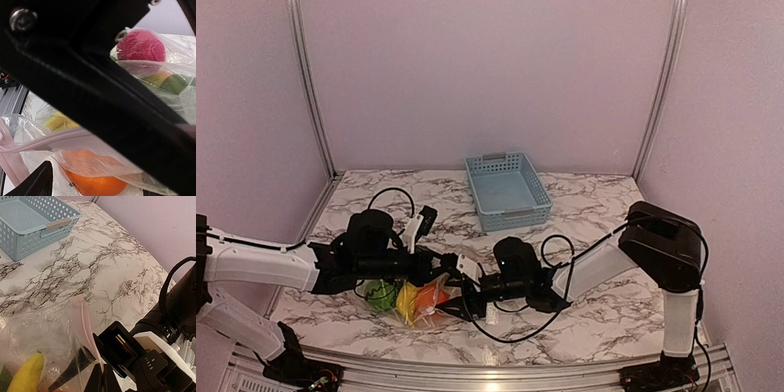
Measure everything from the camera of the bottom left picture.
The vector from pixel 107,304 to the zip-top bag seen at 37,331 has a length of 166 millimetres.
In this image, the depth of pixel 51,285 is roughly 276 millimetres.
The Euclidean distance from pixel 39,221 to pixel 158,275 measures 481 millimetres.
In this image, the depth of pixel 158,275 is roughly 540 millimetres.
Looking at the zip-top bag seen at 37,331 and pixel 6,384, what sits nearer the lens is pixel 6,384.
